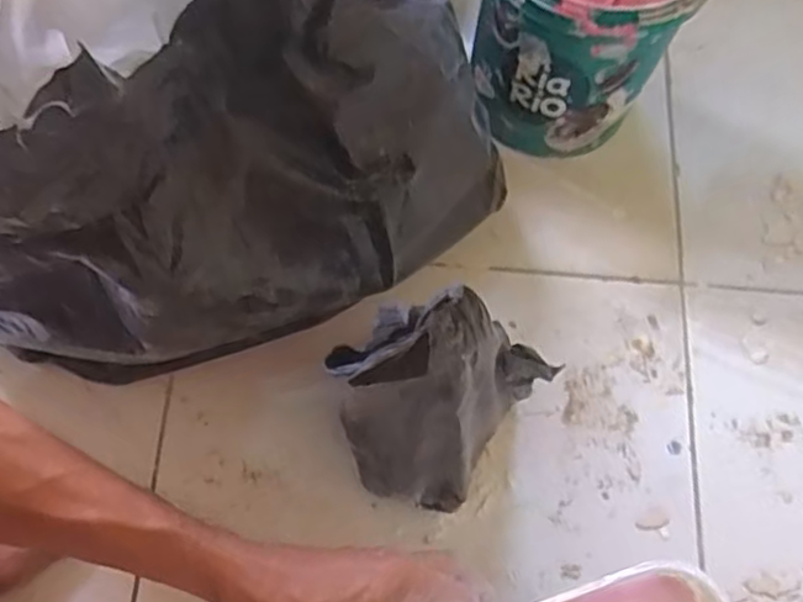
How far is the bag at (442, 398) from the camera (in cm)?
45.5
